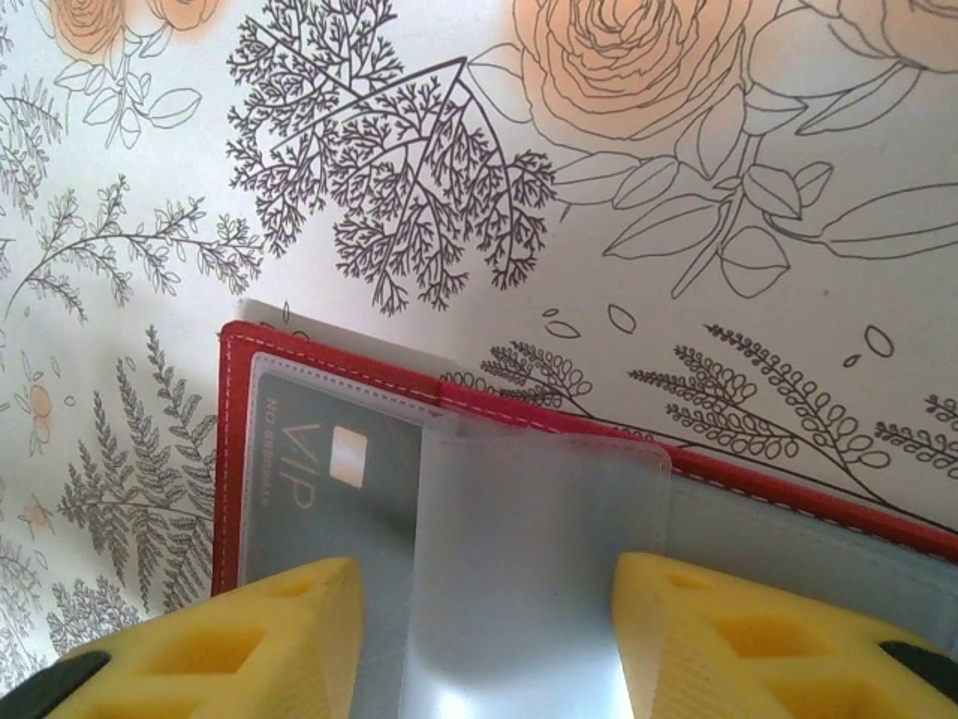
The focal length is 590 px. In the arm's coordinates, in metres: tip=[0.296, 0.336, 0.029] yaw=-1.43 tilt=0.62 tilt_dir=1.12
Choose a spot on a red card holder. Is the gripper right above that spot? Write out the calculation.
Red card holder: pixel (244, 340)
Where the gripper would land: (494, 578)
Gap right in the image ≈ -0.067 m
Gap up in the image ≈ 0.037 m
Image right, in the arm's axes = (cos(yaw), sin(yaw)) = (cos(-1.43), sin(-1.43)) = (0.140, -0.990)
Image up, in the arm's axes = (-sin(yaw), cos(yaw)) = (0.990, 0.140)
Move = gap right × image right + gap up × image up = -0.067 × (0.140, -0.990) + 0.037 × (0.990, 0.140) = (0.027, 0.072) m
Target = tip + move = (0.296, 0.336) + (0.027, 0.072) = (0.323, 0.408) m
Length of the move = √(0.027² + 0.072²) = 0.077 m
Lined up (within 0.02 m)? 0.077 ≥ 0.02, so no
